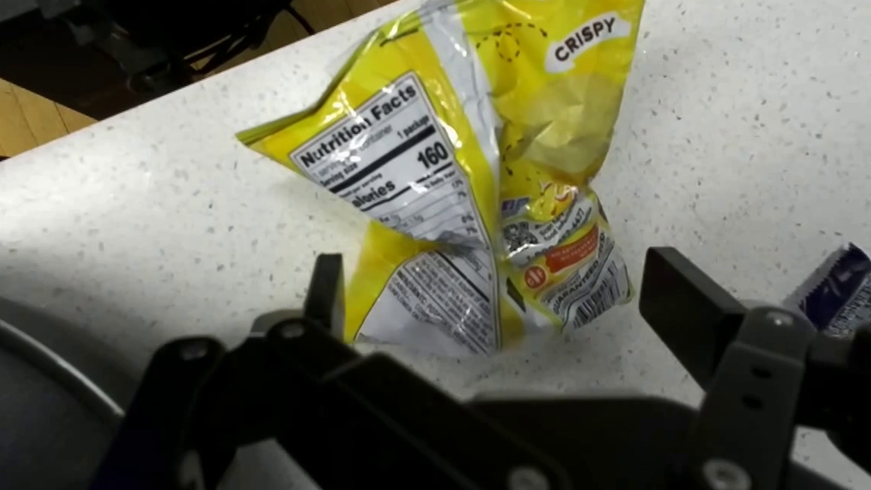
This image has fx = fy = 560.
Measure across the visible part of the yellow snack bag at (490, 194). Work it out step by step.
True span ≈ 10.7 cm
Edges: (430, 2), (533, 332)
Span in pixels = √((533 − 430)² + (332 − 2)²) = 346 px
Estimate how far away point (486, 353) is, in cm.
18.0
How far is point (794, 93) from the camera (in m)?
0.254
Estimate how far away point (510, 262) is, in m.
0.183
